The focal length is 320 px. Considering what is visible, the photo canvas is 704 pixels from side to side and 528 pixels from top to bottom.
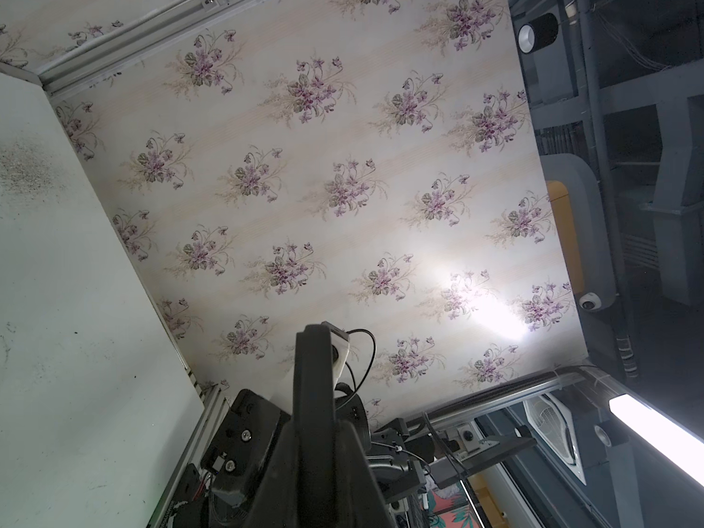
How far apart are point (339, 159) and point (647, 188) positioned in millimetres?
2435

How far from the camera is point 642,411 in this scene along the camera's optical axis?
0.718m

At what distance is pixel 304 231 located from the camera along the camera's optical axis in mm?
755

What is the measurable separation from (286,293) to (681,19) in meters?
2.927

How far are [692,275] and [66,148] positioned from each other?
2.931m

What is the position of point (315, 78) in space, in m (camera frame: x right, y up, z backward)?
(-0.083, 0.377, -0.673)

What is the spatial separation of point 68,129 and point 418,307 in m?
0.898

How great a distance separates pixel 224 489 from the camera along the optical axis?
8.35 inches

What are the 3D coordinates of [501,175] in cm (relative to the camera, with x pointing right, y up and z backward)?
(34.7, 19.6, -78.6)

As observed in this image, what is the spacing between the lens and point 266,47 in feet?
2.107

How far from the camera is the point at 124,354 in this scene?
1.743 feet

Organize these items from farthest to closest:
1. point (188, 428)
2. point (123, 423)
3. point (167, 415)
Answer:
point (188, 428) > point (167, 415) > point (123, 423)

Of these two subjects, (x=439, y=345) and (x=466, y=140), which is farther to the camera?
(x=439, y=345)

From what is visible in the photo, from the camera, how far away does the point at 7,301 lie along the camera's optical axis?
0.365m

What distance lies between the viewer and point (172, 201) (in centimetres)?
69.2

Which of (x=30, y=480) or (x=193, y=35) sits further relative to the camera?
(x=193, y=35)

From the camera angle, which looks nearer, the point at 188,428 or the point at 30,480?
the point at 30,480

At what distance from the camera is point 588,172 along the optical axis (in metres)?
2.185

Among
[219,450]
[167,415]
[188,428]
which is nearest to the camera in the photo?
[219,450]

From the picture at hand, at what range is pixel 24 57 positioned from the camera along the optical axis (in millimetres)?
507

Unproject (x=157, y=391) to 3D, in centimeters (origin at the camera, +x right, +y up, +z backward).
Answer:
(-38.0, -23.1, -58.3)

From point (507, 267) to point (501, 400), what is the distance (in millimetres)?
328

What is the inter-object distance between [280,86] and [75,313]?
0.557 m
